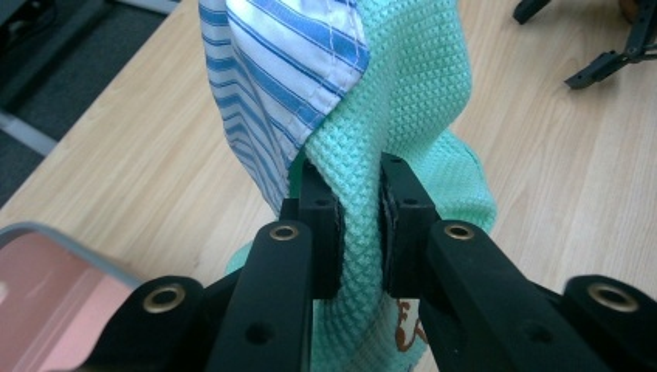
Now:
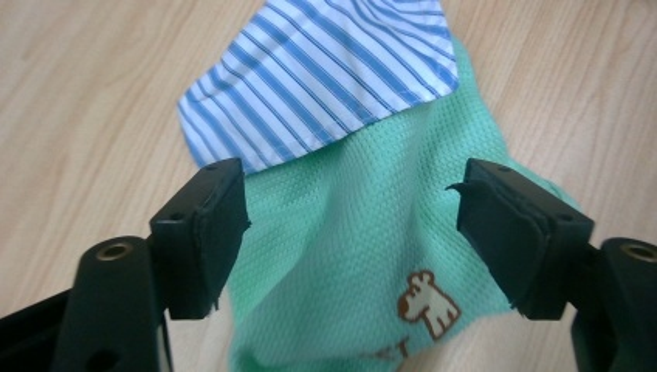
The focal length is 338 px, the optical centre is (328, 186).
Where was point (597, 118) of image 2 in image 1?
[543, 153]
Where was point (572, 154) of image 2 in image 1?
[531, 170]
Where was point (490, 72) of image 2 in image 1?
[487, 130]
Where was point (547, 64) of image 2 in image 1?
[517, 127]
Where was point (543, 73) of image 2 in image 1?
[515, 131]
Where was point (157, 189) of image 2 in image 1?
hidden
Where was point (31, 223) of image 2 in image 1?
[239, 202]
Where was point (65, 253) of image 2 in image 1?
[259, 217]
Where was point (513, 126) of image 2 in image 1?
[500, 157]
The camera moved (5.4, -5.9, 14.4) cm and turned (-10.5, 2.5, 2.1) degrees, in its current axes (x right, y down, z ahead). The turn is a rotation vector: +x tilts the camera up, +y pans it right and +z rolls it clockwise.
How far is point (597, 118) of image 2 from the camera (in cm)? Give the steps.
Same point in image 1: (543, 153)
Lens distortion: small
Corrected for the turn = (543, 153) rotated by (10.5, -2.5, -2.1) degrees = (528, 83)
Parallax in x = 528 − 597 = -69 px
Pixels from centre = 528 − 328 = 200 px
Depth = (focal length × move right − pixels from centre × move ahead) / parallax = (338 × 5.4 − 200 × 14.4) / (-69) = (1825.2 − 2880) / (-69) = -1054.8 / (-69) = 15.3 cm
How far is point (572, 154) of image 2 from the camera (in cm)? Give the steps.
Same point in image 1: (531, 170)
Lens distortion: small
Corrected for the turn = (531, 170) rotated by (10.5, -2.5, -2.1) degrees = (515, 101)
Parallax in x = 515 − 572 = -57 px
Pixels from centre = 515 − 328 = 187 px
Depth = (focal length × move right − pixels from centre × move ahead) / parallax = (338 × 5.4 − 187 × 14.4) / (-57) = (1825.2 − 2692.8) / (-57) = -867.6 / (-57) = 15.2 cm
